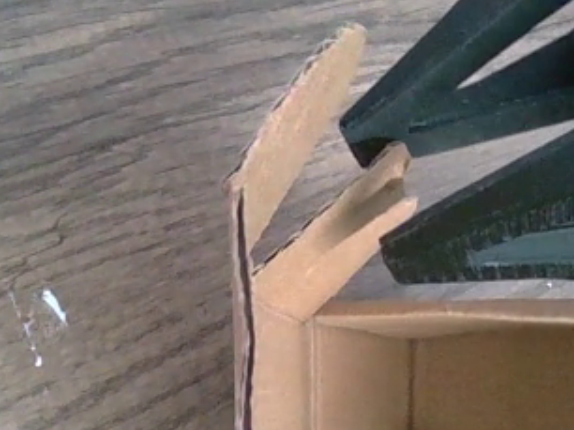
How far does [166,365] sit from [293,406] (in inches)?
1.70

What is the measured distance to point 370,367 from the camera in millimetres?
252

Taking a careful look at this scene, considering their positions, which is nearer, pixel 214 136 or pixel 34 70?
pixel 34 70

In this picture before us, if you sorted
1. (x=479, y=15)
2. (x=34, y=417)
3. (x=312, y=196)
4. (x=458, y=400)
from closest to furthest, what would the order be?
(x=479, y=15) → (x=34, y=417) → (x=458, y=400) → (x=312, y=196)

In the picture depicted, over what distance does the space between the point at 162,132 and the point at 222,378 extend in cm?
8.3

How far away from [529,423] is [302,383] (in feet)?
0.234

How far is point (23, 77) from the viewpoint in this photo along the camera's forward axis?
0.744 feet

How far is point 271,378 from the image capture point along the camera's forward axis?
223 millimetres

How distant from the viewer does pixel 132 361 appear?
0.227m

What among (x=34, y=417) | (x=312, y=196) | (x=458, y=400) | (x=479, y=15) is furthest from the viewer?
(x=312, y=196)

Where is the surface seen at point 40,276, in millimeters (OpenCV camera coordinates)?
(-75, 19, 219)

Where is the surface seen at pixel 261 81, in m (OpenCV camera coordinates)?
(-0.009, -0.046, 0.265)

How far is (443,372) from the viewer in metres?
0.249

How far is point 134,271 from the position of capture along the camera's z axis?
0.763ft

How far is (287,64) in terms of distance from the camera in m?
0.271

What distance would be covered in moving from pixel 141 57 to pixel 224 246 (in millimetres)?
67

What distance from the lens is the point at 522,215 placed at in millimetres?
129

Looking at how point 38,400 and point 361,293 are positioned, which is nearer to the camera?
point 38,400

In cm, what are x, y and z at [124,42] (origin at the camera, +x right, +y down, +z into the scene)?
(-5.3, -5.5, 24.4)

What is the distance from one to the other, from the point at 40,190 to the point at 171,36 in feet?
0.226

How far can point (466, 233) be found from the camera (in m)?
0.135

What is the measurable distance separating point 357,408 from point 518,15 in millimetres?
145

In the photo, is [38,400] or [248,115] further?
[248,115]
